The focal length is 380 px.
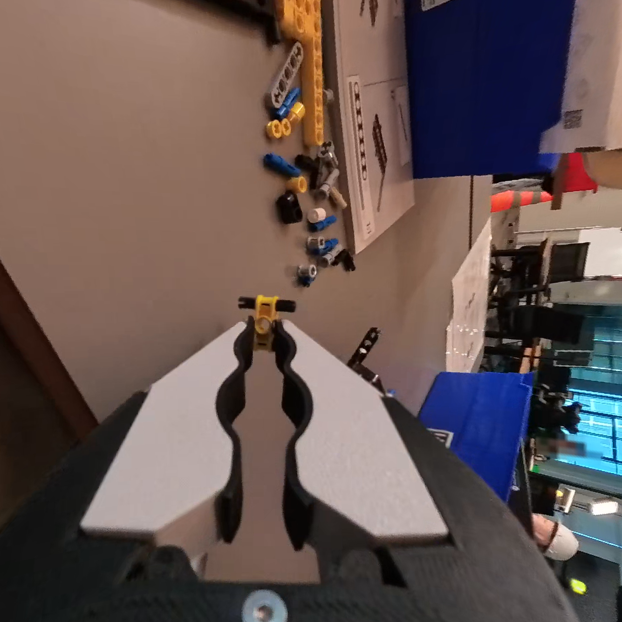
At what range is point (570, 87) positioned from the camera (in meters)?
0.287

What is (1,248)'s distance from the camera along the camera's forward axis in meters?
0.092

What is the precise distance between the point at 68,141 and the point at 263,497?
0.182 metres

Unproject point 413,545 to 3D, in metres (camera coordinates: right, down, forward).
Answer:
(0.017, 0.040, 0.061)

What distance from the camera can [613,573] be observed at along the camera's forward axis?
16.615ft

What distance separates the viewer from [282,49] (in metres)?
0.195

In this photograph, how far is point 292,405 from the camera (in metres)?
0.103

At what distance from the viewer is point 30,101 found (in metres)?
0.099

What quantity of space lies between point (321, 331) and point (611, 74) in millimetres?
233

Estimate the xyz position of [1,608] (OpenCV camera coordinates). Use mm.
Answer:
(-44, 43, 43)

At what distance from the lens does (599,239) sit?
5277mm

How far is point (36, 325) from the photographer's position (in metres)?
0.100

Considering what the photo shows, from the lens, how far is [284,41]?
19.5 cm

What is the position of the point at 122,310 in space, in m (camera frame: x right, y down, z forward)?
(-0.066, 0.001, 0.122)
